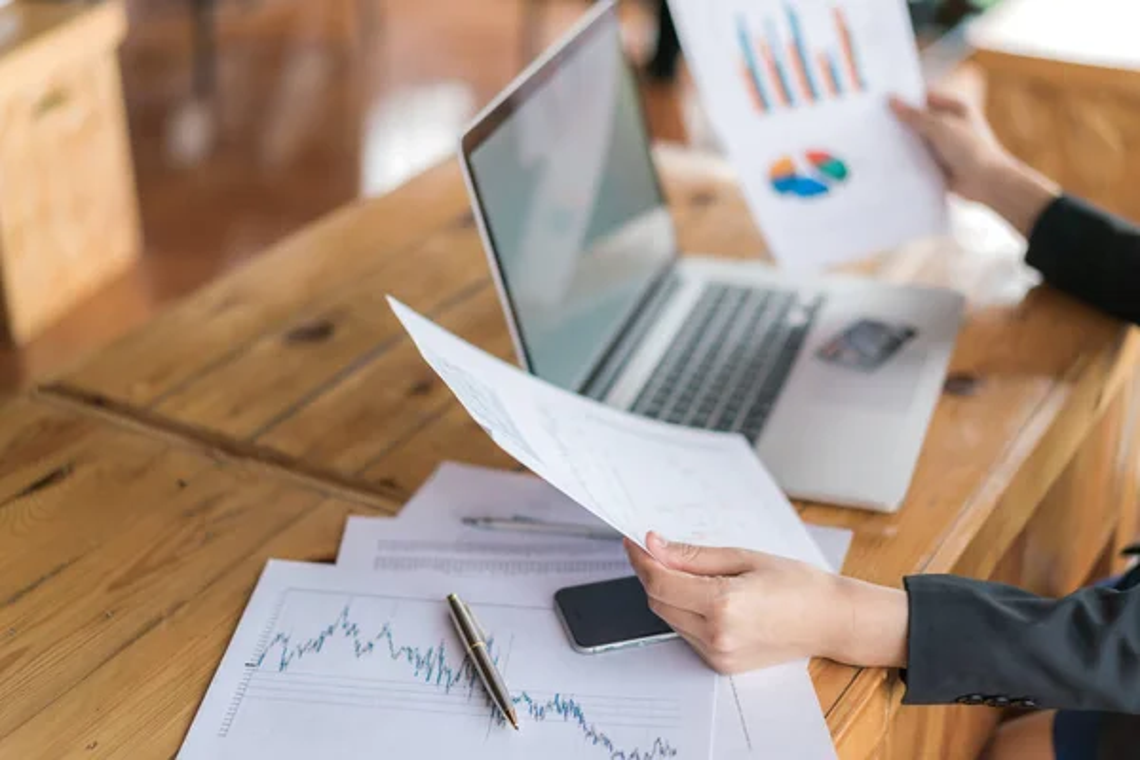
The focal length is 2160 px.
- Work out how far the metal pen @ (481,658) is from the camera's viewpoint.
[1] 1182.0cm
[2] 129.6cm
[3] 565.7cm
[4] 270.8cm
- 2
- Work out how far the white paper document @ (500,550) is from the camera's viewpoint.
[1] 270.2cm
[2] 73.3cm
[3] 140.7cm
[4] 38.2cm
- 3
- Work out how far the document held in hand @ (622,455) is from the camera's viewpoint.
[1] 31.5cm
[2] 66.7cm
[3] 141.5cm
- 3
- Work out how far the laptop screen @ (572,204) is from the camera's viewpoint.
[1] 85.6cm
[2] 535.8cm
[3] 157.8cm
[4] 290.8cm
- 3
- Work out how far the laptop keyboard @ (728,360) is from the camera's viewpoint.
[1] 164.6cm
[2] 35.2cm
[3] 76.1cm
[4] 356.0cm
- 1
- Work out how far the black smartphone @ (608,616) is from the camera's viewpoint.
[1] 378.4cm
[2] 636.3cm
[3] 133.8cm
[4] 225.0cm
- 3
